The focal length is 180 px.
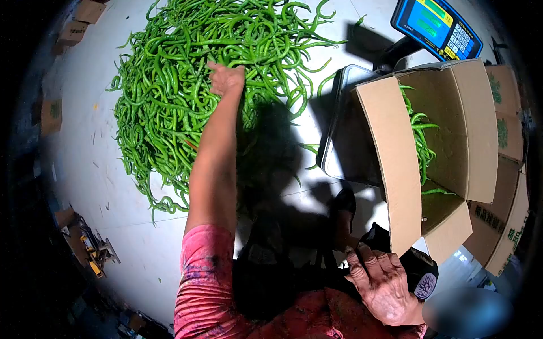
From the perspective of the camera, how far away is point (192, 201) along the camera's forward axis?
0.739 feet

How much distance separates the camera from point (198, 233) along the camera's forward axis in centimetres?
19.7

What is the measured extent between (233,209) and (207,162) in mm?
79

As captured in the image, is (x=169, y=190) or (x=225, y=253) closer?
(x=225, y=253)

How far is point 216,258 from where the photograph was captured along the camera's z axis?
183mm

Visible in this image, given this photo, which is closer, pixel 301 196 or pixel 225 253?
pixel 225 253

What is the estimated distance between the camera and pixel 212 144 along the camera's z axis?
25.5cm

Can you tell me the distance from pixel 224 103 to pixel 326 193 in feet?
1.505

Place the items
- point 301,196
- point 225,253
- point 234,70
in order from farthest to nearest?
1. point 301,196
2. point 234,70
3. point 225,253

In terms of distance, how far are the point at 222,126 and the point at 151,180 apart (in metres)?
0.611

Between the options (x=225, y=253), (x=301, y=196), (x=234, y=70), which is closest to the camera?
(x=225, y=253)

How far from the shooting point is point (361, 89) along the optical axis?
18.2 centimetres

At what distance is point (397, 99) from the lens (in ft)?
0.649

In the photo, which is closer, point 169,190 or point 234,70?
point 234,70

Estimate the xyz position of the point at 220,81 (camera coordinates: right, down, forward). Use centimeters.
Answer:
(-13.7, -21.9, 36.6)

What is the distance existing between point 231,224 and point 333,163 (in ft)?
1.148

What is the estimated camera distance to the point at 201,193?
22.3 centimetres

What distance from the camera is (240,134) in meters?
0.540

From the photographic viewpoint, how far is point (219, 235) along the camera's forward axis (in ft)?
0.659

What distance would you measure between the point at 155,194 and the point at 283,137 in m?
0.616

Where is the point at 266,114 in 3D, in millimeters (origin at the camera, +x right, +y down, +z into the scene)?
(-33, -176, 521)

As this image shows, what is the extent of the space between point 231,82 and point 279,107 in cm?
19.6

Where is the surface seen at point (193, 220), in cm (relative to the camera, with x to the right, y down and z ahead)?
(-11.4, 6.7, 21.1)
